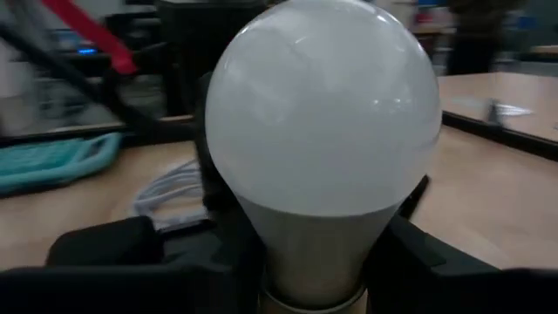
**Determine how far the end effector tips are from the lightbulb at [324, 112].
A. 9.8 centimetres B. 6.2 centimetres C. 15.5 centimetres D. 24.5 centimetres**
B. 6.2 centimetres

